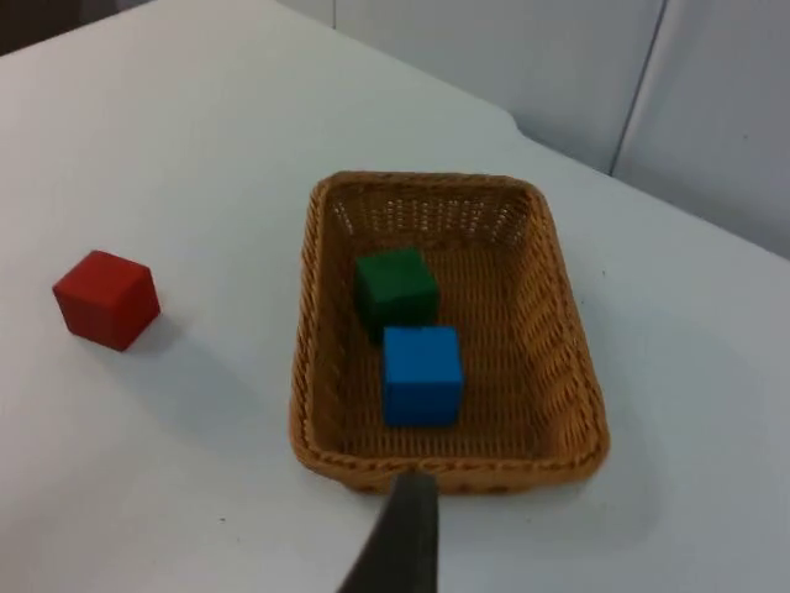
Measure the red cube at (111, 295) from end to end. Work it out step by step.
Actual size ≈ 7.5 cm
Edges: (74, 333), (141, 266)
Size in pixels = √((141 - 74)² + (333 - 266)²) = 95 px
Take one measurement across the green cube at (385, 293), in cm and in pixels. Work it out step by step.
Actual size ≈ 6.4 cm
Edges: (356, 304), (433, 277)
Size in pixels = √((433 - 356)² + (304 - 277)²) = 82 px
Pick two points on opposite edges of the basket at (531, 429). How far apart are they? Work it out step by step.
Actual size ≈ 19.8 cm
Edges: (298, 330), (584, 335)
Size in pixels = √((584 - 298)² + (335 - 330)²) = 286 px
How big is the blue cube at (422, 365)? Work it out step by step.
Actual size ≈ 6.8 cm
Edges: (422, 328), (422, 425)
Size in pixels = 425 - 328 = 97 px
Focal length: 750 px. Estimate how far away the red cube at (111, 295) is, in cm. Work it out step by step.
Depth = focal length × actual size / size in pixels = 750 × 7.5 / 95 = 59.2 cm
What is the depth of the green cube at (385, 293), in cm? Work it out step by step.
Depth = focal length × actual size / size in pixels = 750 × 6.4 / 82 = 58.5 cm
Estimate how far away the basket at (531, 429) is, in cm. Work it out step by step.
Depth = focal length × actual size / size in pixels = 750 × 19.8 / 286 = 51.9 cm
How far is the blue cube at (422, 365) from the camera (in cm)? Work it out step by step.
Depth = focal length × actual size / size in pixels = 750 × 6.8 / 97 = 52.6 cm
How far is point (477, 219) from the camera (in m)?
0.651
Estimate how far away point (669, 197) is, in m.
0.769
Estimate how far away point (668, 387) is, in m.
0.578
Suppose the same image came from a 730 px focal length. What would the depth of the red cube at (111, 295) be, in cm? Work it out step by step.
Depth = focal length × actual size / size in pixels = 730 × 7.5 / 95 = 57.6 cm
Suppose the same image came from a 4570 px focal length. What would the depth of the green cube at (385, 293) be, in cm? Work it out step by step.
Depth = focal length × actual size / size in pixels = 4570 × 6.4 / 82 = 356.7 cm
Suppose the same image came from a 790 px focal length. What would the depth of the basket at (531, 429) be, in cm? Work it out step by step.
Depth = focal length × actual size / size in pixels = 790 × 19.8 / 286 = 54.7 cm
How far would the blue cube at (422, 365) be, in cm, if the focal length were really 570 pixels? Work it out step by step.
Depth = focal length × actual size / size in pixels = 570 × 6.8 / 97 = 40.0 cm
